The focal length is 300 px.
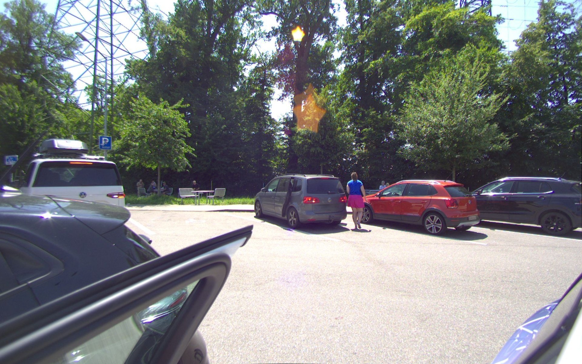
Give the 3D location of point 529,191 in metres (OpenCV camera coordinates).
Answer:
(7.22, 0.38, 8.97)

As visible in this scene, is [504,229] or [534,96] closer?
[504,229]

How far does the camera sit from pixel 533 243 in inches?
281

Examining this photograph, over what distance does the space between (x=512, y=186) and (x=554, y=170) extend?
13856 mm

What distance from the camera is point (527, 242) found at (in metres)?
7.19

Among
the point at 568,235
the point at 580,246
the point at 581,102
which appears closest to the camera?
the point at 580,246

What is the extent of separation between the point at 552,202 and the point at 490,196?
5.02 ft

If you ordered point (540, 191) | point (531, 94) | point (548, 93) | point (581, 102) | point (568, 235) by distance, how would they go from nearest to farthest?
1. point (568, 235)
2. point (540, 191)
3. point (581, 102)
4. point (531, 94)
5. point (548, 93)

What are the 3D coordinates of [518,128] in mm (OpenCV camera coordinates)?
(15277, -3184, 19865)

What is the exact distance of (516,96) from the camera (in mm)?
20784

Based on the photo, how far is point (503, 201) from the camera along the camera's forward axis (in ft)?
30.9

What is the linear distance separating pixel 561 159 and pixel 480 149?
7.08 meters

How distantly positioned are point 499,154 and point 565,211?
44.0ft

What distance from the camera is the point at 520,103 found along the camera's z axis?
24.2 metres

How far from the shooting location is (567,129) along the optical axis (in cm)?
1799

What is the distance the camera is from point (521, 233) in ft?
27.4

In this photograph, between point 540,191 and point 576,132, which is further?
point 576,132

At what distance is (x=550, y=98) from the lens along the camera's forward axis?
2329 cm

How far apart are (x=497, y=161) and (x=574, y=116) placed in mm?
5269

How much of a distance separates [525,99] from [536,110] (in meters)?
2.86

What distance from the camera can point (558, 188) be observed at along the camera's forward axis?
8.51m

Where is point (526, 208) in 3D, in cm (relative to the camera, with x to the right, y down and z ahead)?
(712, 86, 895)
